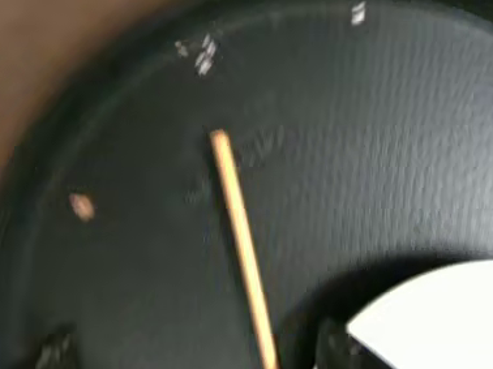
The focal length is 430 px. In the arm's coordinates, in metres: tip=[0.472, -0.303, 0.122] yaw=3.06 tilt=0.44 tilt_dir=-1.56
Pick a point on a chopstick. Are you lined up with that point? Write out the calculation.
Chopstick: pixel (248, 271)
Going straight down, the gripper lands at: (211, 256)
Error right in the image ≈ 0.020 m
Error up in the image ≈ -0.007 m
Image right, in the arm's axes = (cos(yaw), sin(yaw)) = (cos(3.06), sin(3.06)) = (-0.997, 0.082)
Image up, in the arm's axes = (-sin(yaw), cos(yaw)) = (-0.082, -0.997)
Move = error right * image right + error up * image up = 0.020 * (-0.997, 0.082) + (-0.007) * (-0.082, -0.997) = (-0.019, 0.009) m
Target = tip + move = (0.472, -0.303) + (-0.019, 0.009) = (0.453, -0.294) m
Distance to move = sqrt((-0.019)^2 + 0.009^2) = 0.021 m
Lined up (within 0.02 m)? 0.021 >= 0.02, so no
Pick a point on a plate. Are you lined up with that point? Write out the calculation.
Plate: pixel (489, 350)
Going straight down, the gripper lands at: (211, 256)
Error right in the image ≈ 0.143 m
Error up in the image ≈ -0.046 m
Image right, in the arm's axes = (cos(yaw), sin(yaw)) = (cos(3.06), sin(3.06)) = (-0.997, 0.082)
Image up, in the arm's axes = (-sin(yaw), cos(yaw)) = (-0.082, -0.997)
Move = error right * image right + error up * image up = 0.143 * (-0.997, 0.082) + (-0.046) * (-0.082, -0.997) = (-0.139, 0.058) m
Target = tip + move = (0.472, -0.303) + (-0.139, 0.058) = (0.333, -0.245) m
Distance to move = sqrt((-0.139)^2 + 0.058^2) = 0.151 m
Lined up (within 0.02 m)? 0.151 >= 0.02, so no
